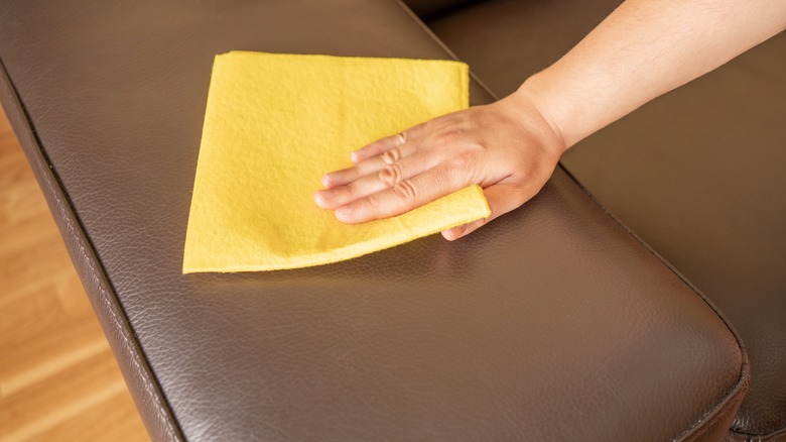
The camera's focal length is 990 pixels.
### camera to the yellow cloth at pixel (306, 145) distance pls
Use a full sentence.
The depth of the yellow cloth at pixel (306, 145) is 70.6 cm.

